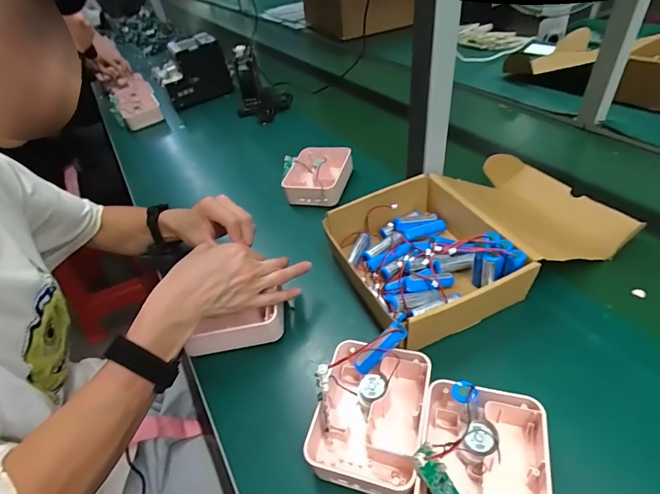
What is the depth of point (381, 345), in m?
0.38
